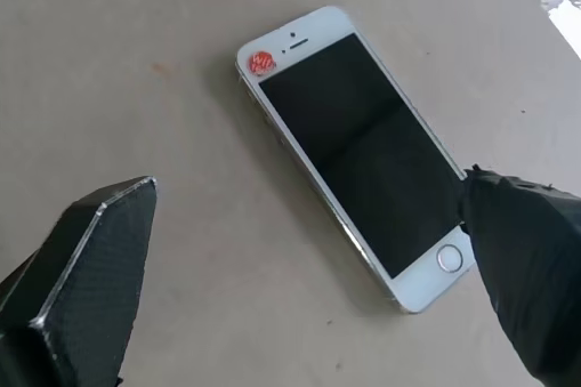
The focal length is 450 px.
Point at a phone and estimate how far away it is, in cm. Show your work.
Pixel: (357, 147)
Endpoints: (280, 26), (457, 280)
Apparent size = √((457 - 280)² + (280 - 26)²) = 310 px
Actual size ≈ 12.2 cm
Distance = focal length × actual size / apparent size = 450 × 12.2 / 310 = 17.7 cm
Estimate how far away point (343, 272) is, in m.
0.165
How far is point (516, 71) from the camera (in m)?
0.211
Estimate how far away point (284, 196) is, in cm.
17.0
